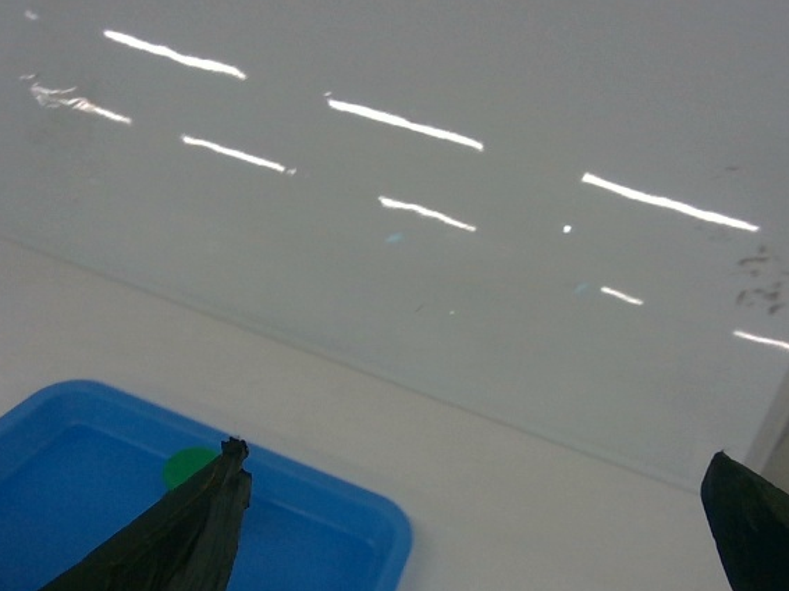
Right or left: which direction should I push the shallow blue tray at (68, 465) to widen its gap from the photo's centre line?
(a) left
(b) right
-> a
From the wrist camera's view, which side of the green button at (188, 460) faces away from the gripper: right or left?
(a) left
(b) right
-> a
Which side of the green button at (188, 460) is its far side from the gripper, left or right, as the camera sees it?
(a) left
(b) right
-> a
